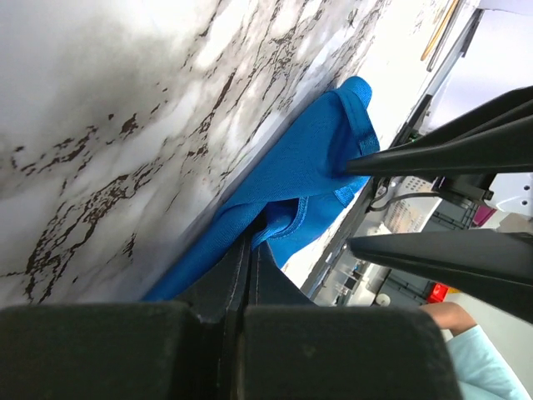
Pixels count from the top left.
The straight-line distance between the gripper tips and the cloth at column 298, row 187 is 3 cm.
